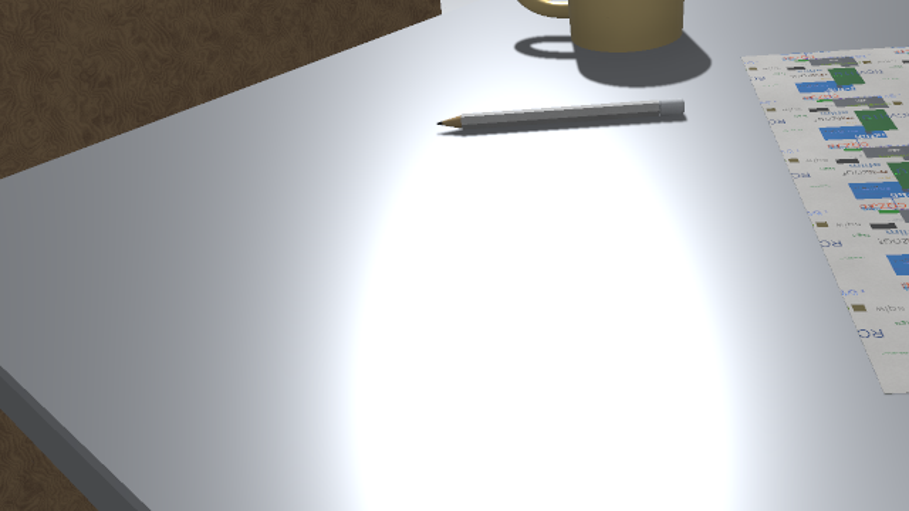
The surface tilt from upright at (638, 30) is 2°.
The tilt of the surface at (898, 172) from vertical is 90°.
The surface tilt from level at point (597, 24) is 88°.
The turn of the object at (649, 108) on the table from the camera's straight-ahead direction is 83°.
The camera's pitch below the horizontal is 30°.
